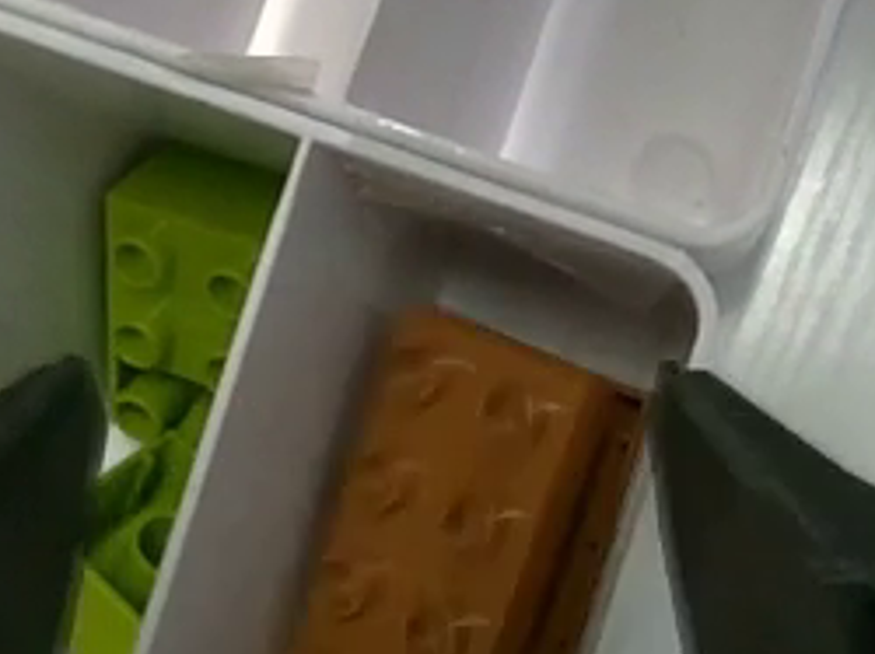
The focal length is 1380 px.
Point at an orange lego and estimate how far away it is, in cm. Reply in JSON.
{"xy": [477, 442], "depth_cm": 18.7}
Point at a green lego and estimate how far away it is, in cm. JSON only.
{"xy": [190, 215], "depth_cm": 20.9}
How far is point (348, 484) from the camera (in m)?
0.19
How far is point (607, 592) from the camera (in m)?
0.17
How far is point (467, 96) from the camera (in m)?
0.21
